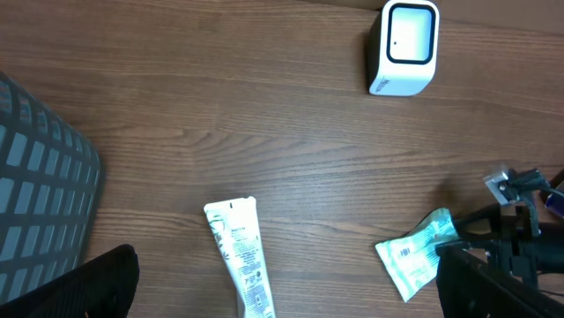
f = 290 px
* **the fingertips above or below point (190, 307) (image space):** above
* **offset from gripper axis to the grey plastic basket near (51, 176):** left by 21.9 cm, then down by 5.9 cm
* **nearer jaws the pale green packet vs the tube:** the tube
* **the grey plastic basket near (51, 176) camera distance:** 26.8 cm
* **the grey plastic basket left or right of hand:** left
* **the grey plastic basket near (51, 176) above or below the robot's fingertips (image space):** above
